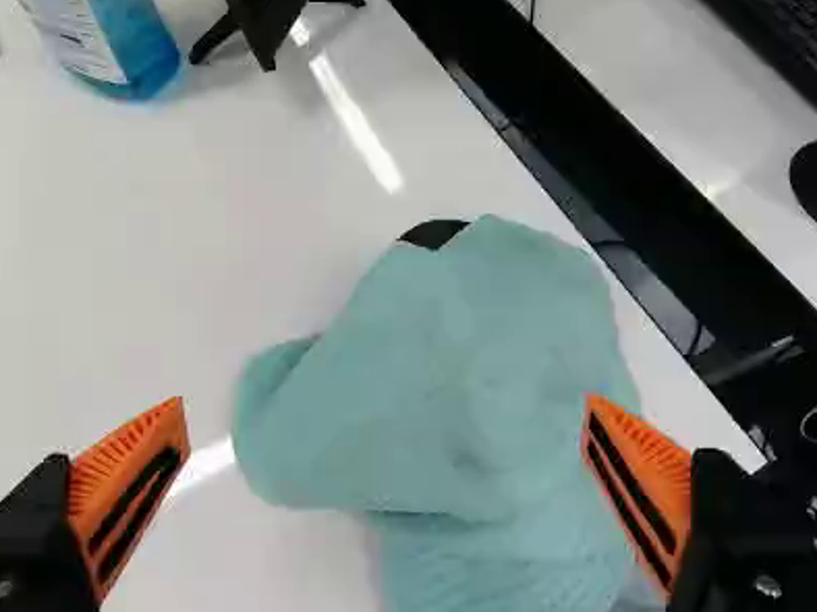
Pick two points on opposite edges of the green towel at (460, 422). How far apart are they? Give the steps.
True span ≈ 19.7 cm
Edges: (355, 291), (609, 605)
Apparent span = √((609 - 355)² + (605 - 291)²) = 404 px
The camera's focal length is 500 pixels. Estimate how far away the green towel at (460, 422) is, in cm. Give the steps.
Distance from the camera = focal length × true span / apparent span = 500 × 19.7 / 404 = 24.4 cm
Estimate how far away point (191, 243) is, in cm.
33.8
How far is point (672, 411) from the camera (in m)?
0.293
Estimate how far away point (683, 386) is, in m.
0.299
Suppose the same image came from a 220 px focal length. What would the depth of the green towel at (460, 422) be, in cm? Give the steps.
Distance from the camera = focal length × true span / apparent span = 220 × 19.7 / 404 = 10.7 cm
